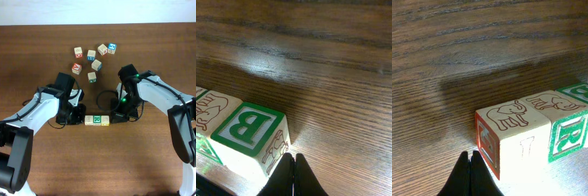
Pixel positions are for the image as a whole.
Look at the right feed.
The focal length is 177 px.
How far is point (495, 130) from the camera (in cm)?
8.6
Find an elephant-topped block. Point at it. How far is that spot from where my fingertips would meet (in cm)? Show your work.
Where the fingertips would meet: at (470, 160), depth: about 9.5 cm
Elephant-topped block: at (515, 135), depth: about 8.3 cm
Ahead = object depth - fingertip depth = 8.3 - 9.5 = -1.2 cm
Right of the fingertips: about 2.2 cm
Down from the fingertips: about -1.6 cm
Straight-line distance = sqrt(ahead^2 + right^2 + down^2) = sqrt((-1.2)^2 + 2.2^2 + (-1.6)^2) = 3.0 cm
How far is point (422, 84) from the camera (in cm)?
8.9
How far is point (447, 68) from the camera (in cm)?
9.1
